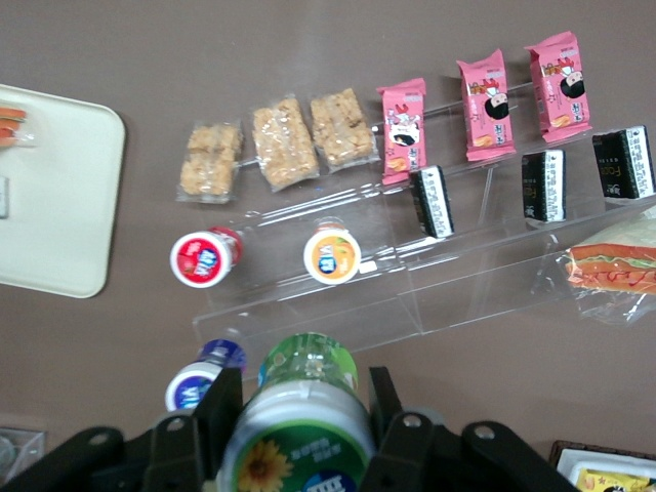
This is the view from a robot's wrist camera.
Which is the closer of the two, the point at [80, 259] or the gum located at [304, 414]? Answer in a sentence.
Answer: The gum located at [304, 414] is closer to the camera.
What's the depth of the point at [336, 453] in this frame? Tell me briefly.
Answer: Depth: 4.9 inches.
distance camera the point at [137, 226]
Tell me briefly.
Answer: 21.6 inches or so.
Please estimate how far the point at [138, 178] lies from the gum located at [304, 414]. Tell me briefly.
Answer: Around 20.1 inches, point to point.
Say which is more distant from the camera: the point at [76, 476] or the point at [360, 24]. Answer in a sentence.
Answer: The point at [360, 24] sits farther back.
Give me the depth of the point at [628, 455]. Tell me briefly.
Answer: Roughly 23.5 inches.
